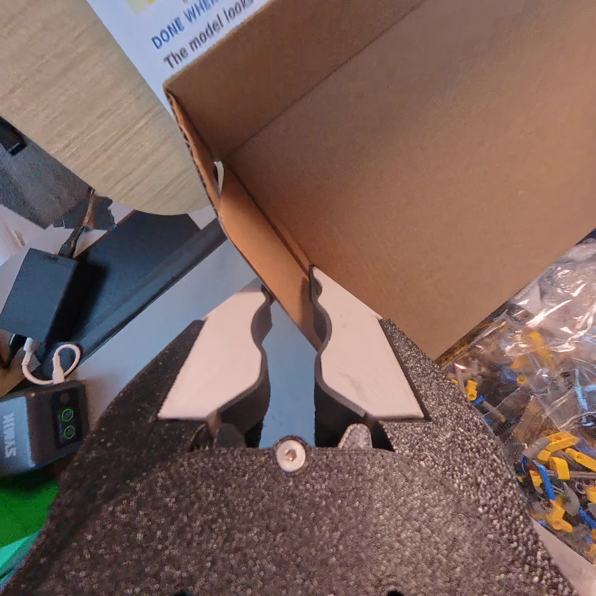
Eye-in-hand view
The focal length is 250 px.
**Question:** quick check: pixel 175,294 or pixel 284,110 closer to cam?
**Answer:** pixel 284,110

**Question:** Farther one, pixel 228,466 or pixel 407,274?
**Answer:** pixel 407,274

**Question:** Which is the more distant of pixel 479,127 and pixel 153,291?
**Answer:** pixel 153,291

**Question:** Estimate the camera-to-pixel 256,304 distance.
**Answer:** 10 centimeters

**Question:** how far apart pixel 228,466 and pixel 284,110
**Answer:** 17 centimeters

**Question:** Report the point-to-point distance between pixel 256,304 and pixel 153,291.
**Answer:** 26 centimeters

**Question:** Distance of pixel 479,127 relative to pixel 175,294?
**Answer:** 33 centimeters

